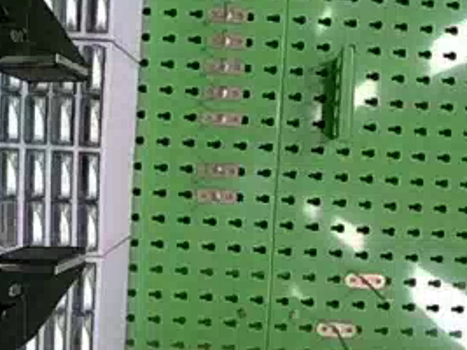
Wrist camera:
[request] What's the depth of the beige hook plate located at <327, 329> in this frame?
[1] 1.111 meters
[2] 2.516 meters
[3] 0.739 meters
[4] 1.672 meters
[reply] 3
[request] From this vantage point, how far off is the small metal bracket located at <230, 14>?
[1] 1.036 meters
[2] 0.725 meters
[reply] 2
